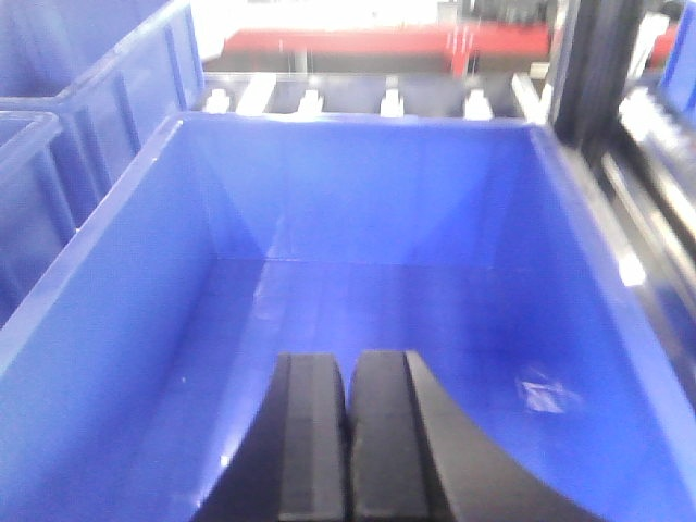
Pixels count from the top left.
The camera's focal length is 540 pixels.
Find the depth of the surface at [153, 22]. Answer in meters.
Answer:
It's about 0.759m away.
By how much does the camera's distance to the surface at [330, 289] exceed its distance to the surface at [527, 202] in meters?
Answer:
It's 0.086m farther away.
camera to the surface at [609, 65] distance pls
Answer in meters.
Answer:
Estimated at 0.762m.
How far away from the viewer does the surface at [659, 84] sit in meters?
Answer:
About 0.934m.
